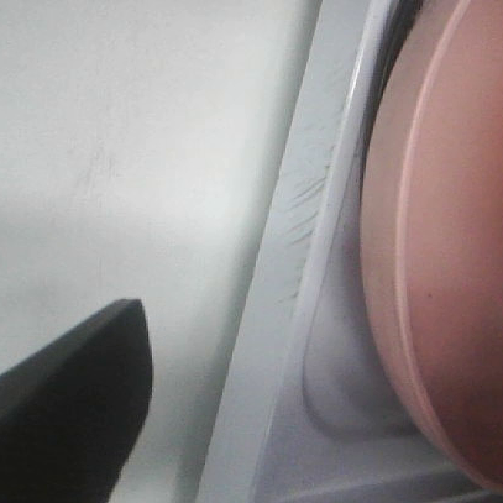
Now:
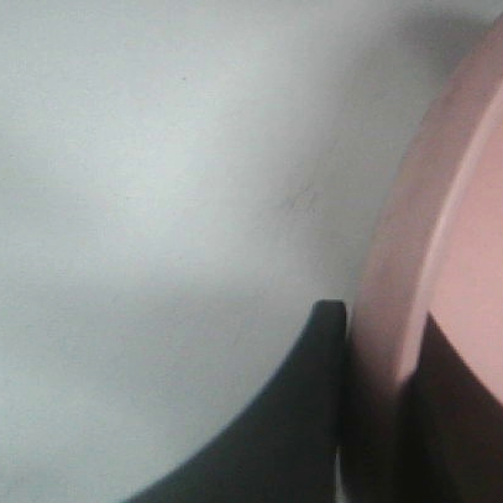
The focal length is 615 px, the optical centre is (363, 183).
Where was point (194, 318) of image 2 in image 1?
[30, 337]
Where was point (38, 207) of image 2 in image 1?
out of view
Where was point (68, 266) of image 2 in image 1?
out of view
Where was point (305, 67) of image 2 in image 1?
[28, 32]
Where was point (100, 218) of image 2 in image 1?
out of view
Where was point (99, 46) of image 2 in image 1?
out of view
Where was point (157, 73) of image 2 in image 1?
out of view
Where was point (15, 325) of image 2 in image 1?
out of view
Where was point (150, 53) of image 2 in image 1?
out of view
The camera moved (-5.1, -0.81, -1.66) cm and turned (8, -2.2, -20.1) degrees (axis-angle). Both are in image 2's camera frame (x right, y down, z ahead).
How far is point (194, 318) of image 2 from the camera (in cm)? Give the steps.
Same point in image 1: (30, 337)
Lens distortion: small
Corrected for the turn = (30, 337) rotated by (-8, 2.2, 20.1) degrees = (2, 302)
Parallax in x = 2 − 194 = -192 px
Pixels from centre = 2 − 363 = -361 px
Depth = (focal length × move right − pixels from centre × move ahead) / parallax = (615 × (-5.1) − (-361) × (-1.66)) / (-192) = (-3136.5 − 599.26) / (-192) = -3735.76 / (-192) = 19.5 cm
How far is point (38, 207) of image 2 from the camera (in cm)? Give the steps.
Same point in image 1: out of view, so can't triangulate
Estimated depth ≈ 16.5 cm
